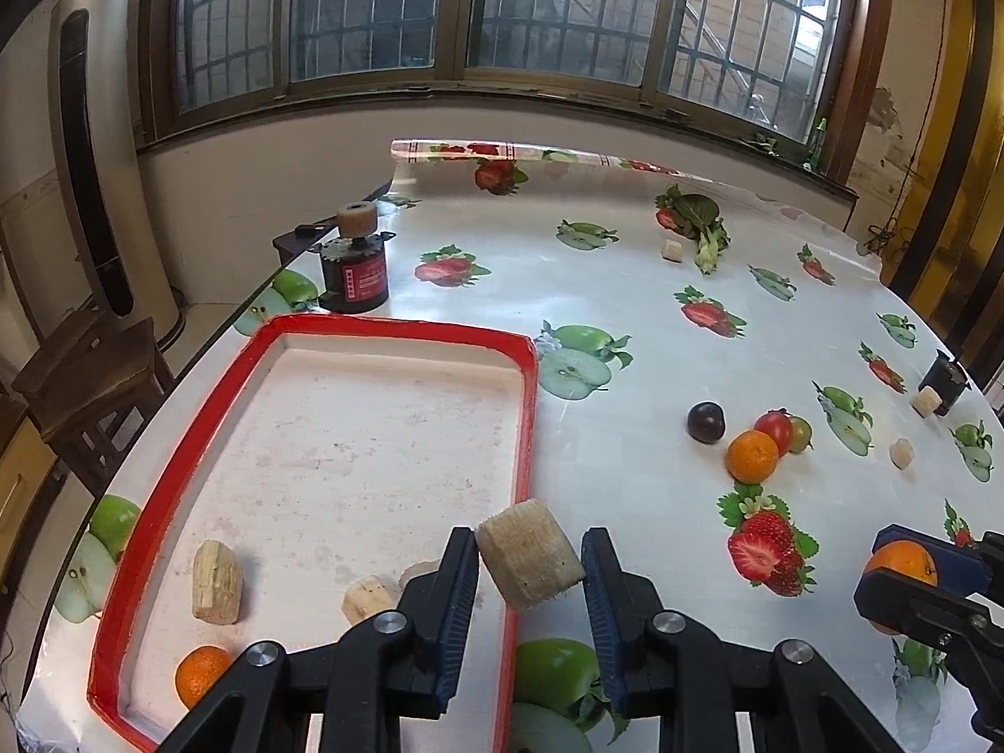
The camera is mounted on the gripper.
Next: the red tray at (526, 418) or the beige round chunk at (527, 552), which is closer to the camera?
The beige round chunk.
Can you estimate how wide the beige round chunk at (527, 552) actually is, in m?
0.024 m.
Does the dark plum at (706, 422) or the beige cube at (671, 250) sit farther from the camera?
The beige cube.
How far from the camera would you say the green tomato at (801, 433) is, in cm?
27.5 cm.
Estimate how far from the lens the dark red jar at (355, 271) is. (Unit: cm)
31.7 cm.
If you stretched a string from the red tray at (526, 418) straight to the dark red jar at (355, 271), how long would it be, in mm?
197 mm.
